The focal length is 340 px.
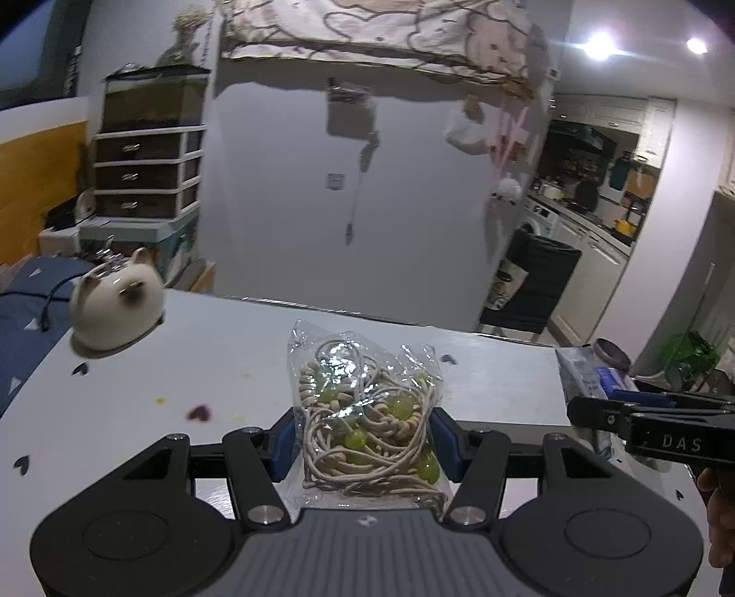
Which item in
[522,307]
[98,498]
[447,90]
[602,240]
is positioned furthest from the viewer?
[602,240]

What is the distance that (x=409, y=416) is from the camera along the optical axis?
0.464 ft

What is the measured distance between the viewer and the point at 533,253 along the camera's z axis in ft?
4.115

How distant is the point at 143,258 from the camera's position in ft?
1.506

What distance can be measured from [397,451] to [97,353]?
0.511 m

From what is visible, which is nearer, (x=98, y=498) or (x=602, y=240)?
(x=98, y=498)

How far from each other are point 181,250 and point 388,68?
0.886 meters

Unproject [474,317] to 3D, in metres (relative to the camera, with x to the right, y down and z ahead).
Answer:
(0.453, -0.064, 1.382)

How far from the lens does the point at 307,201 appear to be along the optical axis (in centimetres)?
109.2

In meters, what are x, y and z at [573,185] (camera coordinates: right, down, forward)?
(1.936, -1.380, 2.568)

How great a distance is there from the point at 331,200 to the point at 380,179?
178 mm

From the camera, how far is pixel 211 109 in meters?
0.871

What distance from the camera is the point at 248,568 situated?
1.69 inches

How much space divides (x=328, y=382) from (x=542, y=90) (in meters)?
1.252

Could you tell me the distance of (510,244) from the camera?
1.272m

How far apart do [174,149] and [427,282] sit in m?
0.988

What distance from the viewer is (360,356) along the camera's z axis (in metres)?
0.161

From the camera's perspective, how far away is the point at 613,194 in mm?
2134

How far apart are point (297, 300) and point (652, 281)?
6.041ft

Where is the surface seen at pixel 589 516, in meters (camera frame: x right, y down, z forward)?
(0.043, 0.036, 0.049)

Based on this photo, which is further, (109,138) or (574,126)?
(574,126)

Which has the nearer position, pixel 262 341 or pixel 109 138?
pixel 262 341

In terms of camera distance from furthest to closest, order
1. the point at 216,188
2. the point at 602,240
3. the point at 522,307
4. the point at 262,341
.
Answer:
the point at 602,240 → the point at 522,307 → the point at 216,188 → the point at 262,341
